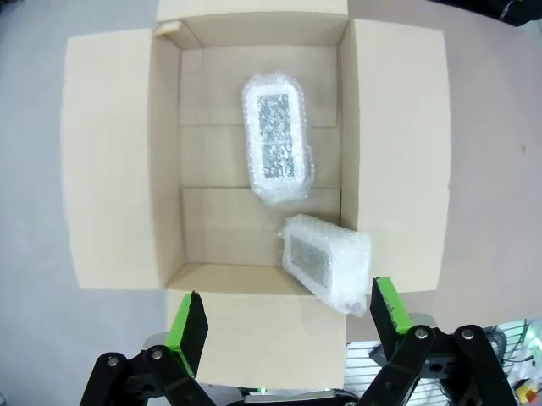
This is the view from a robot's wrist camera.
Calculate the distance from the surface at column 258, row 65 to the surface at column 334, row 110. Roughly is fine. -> 13 centimeters
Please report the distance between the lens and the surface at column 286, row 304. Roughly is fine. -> 38 centimeters
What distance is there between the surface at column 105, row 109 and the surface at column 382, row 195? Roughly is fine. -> 36 centimeters
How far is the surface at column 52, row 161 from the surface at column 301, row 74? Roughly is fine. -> 53 centimeters
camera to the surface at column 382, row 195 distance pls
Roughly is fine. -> 35 centimeters
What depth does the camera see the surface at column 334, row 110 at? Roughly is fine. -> 43 centimeters
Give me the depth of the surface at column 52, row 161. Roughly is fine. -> 53 centimeters
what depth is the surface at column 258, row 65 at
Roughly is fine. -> 42 centimeters
